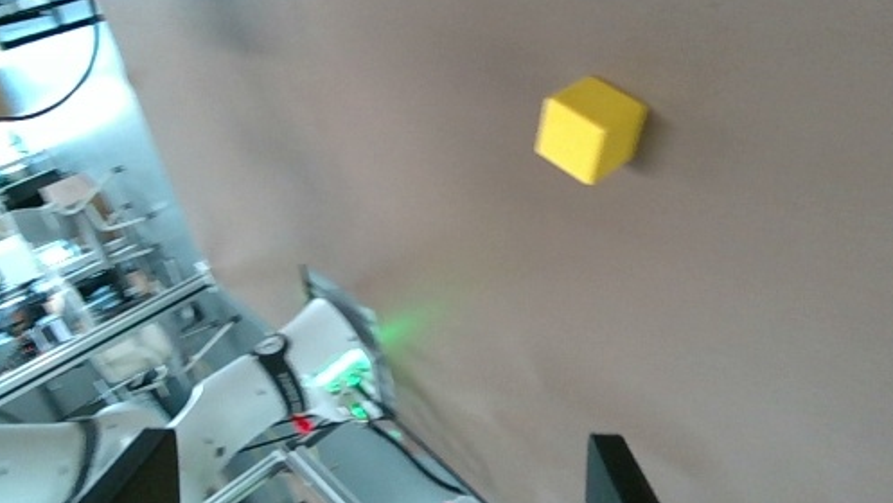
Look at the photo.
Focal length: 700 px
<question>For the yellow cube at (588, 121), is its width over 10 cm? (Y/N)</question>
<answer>N</answer>
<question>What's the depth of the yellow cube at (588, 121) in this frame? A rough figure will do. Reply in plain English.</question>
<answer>From the viewpoint of this photo, the yellow cube at (588, 121) is 0.46 m away.</answer>
